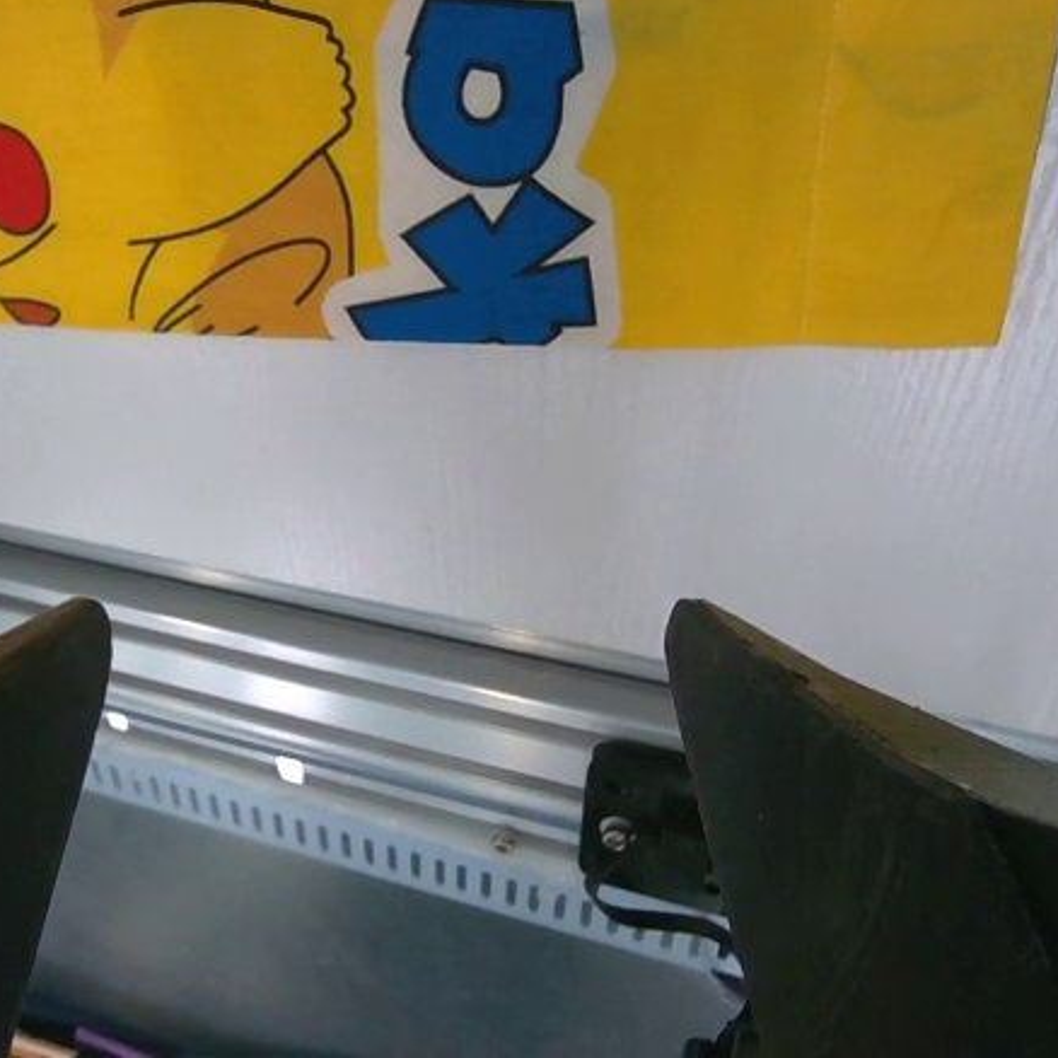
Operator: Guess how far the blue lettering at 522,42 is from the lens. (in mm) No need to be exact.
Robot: 228 millimeters
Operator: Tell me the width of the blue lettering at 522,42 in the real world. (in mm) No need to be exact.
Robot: 40 millimeters
